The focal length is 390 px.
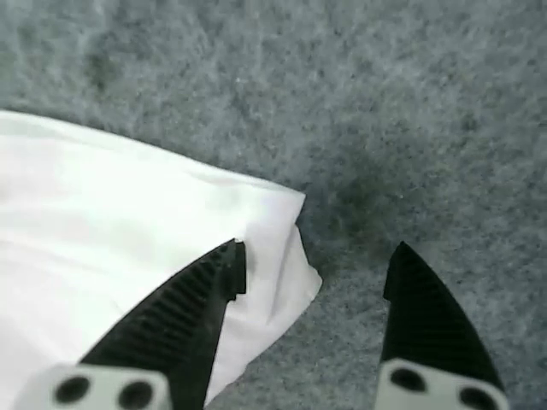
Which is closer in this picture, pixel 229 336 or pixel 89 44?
pixel 89 44

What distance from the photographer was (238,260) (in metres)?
0.121

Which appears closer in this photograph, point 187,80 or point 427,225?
point 187,80

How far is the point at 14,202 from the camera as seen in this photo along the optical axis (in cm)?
12.9

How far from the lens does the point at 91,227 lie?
5.21 inches

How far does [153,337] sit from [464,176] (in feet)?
0.327

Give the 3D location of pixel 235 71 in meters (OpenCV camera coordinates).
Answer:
(-0.009, -0.035, 0.107)

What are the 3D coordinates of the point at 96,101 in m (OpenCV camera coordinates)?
(-0.050, -0.029, 0.113)

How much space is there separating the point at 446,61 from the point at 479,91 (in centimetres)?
1.3

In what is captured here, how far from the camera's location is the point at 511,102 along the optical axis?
10.8 cm

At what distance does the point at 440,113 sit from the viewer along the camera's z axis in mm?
110

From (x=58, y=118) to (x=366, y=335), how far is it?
135 millimetres

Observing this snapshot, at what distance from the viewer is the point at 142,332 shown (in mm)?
89

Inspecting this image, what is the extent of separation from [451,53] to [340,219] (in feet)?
0.189

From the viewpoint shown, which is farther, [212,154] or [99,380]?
[212,154]

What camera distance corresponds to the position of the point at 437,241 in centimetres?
13.3

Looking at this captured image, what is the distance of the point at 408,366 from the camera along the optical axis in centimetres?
7.7
